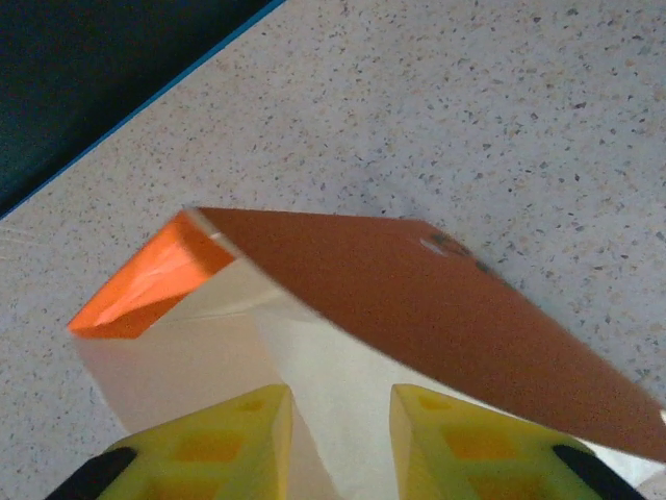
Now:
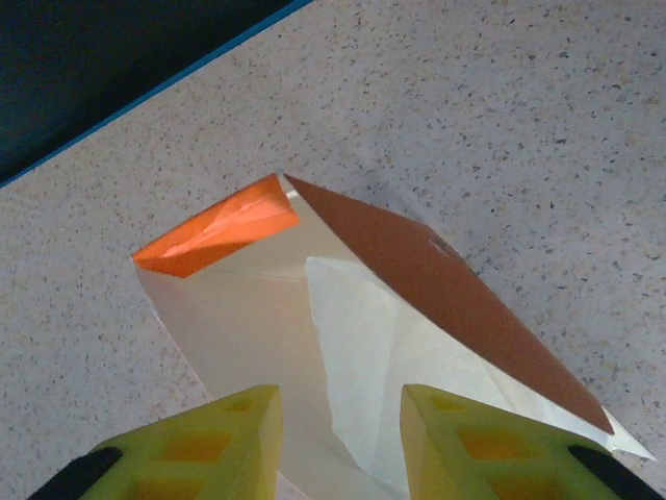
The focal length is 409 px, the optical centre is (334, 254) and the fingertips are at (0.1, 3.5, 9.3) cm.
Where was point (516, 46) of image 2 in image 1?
[518, 10]
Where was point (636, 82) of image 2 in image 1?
[660, 30]
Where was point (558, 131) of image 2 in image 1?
[575, 95]
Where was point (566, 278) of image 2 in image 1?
[603, 257]
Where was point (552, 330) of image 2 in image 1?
[593, 317]
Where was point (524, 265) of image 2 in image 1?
[553, 246]
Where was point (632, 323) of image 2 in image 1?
out of view
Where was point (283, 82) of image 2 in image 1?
[271, 80]
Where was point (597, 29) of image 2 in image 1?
out of view
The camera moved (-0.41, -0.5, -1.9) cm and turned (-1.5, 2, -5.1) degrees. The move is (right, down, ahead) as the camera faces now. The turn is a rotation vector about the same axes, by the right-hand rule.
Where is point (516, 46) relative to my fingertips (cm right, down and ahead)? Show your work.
Match in image 1: (518, 10)
Lens distortion: small
Corrected for the turn = (518, 10) rotated by (1.5, -2, 5.1) degrees = (525, 16)
Parallax in y = 16 − 46 = -30 px
Pixels from centre = 16 − 254 = -238 px
Depth = (focal length × move down − pixels from centre × move ahead) / parallax = (409 × (-0.5) − (-238) × (-1.9)) / (-30) = (-204.5 − 452.2) / (-30) = -656.7 / (-30) = 21.9 cm
Right of the camera ≈ 9.9 cm
Down from the camera ≈ -11.3 cm
From the fingertips = (right, down, depth) − fingertips = (9.9, -11.3, 21.9) − (0.1, 3.5, 9.3) = (9.8, -14.8, 12.6) cm
Between the fingers? no
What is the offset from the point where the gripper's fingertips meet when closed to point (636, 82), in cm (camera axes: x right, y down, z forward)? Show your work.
Match in image 1: (660, 30)
Lens distortion: small
Corrected for the turn = (660, 30) rotated by (1.5, -2, 5.1) degrees = (660, 51)
Parallax in y = 51 − 82 = -31 px
Pixels from centre = 51 − 254 = -203 px
Depth = (focal length × move down − pixels from centre × move ahead) / parallax = (409 × (-0.5) − (-203) × (-1.9)) / (-31) = (-204.5 − 385.7) / (-31) = -590.2 / (-31) = 19.0 cm
Right of the camera ≈ 14.2 cm
Down from the camera ≈ -8.1 cm
From the fingertips = (right, down, depth) − fingertips = (14.2, -8.1, 19.0) − (0.1, 3.5, 9.3) = (14.1, -11.6, 9.7) cm
Between the fingers? no
